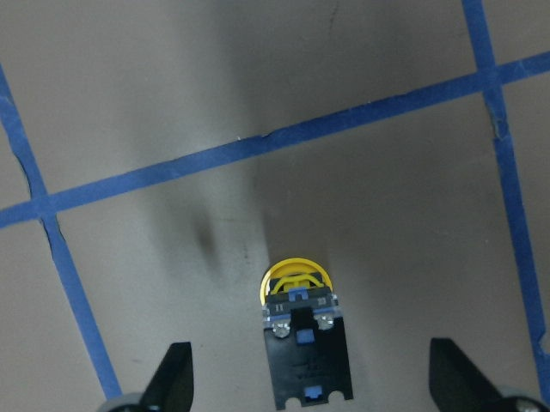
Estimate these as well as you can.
Is the point at <150, 244> less than 0.08 metres from the camera? (yes/no)

no

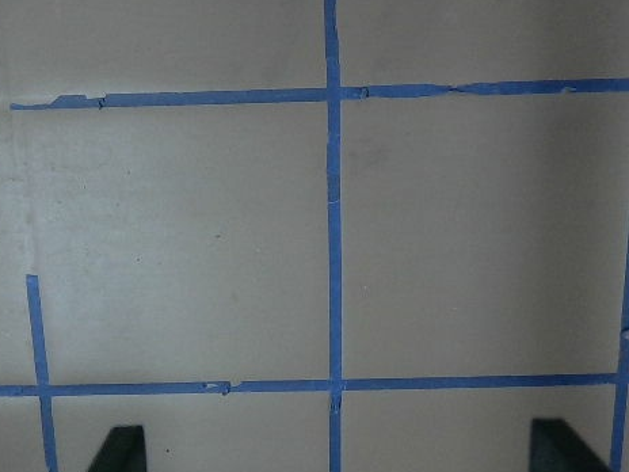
Is the point at <568, 139> less than 0.9 metres from the camera? (yes/no)

yes

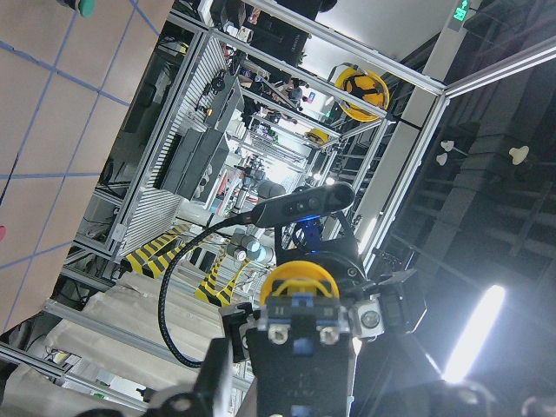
Is the point at <221, 67> less than 4.7 metres from the camera? (yes/no)

yes

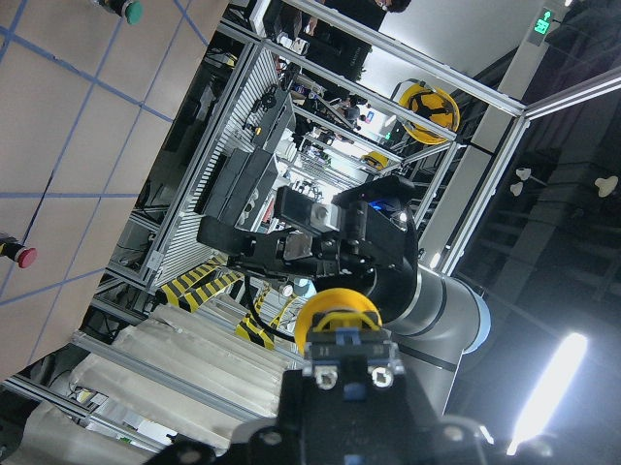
Is the point at <157, 129> less than 0.8 metres from the camera? (yes/no)

no

